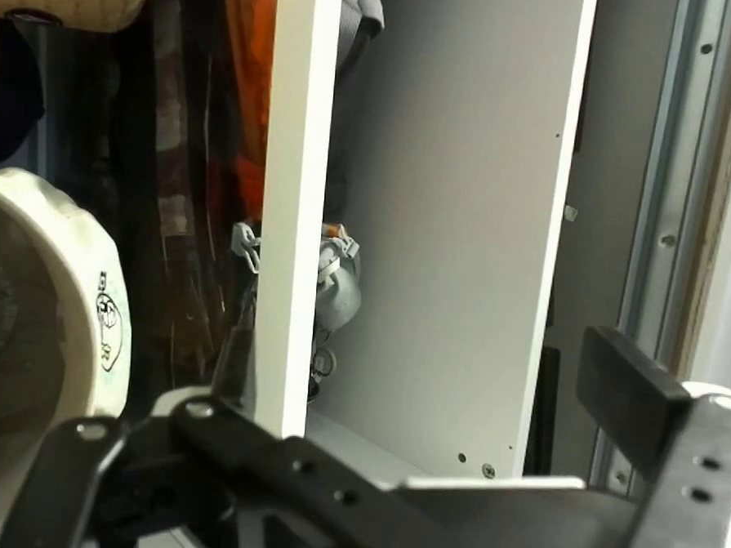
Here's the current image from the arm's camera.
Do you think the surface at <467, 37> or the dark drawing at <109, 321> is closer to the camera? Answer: the dark drawing at <109, 321>
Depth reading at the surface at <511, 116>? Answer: 53.5cm
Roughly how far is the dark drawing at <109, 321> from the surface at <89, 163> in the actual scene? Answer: 46.1cm
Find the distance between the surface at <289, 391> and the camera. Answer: 35.5cm
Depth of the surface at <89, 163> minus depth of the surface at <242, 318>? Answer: 19.1cm
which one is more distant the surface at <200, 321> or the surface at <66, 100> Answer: the surface at <66, 100>
